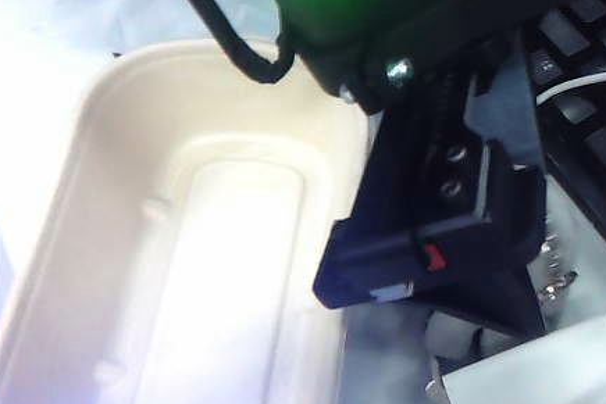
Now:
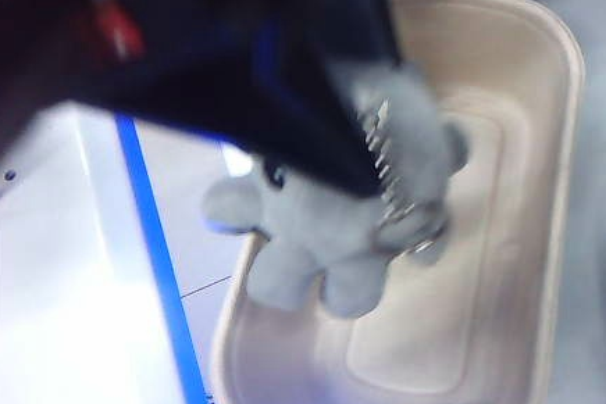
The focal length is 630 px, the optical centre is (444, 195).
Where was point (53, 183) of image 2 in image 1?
out of view
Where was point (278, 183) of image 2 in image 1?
moved
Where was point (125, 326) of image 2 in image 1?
out of view
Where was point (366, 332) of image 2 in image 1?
[153, 393]
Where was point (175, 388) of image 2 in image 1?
out of view
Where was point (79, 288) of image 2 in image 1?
out of view
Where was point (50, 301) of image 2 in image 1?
out of view
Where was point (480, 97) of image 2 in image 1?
[281, 146]
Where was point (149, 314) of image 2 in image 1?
out of view
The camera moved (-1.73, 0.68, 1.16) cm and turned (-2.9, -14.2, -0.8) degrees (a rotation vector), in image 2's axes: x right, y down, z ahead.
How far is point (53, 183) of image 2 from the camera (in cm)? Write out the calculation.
Match in image 1: out of view, so can't triangulate
Depth by eye ≈ 31.1 cm
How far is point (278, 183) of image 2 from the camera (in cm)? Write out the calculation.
Match in image 1: it moved, so can't triangulate
Depth by eye ≈ 18.0 cm
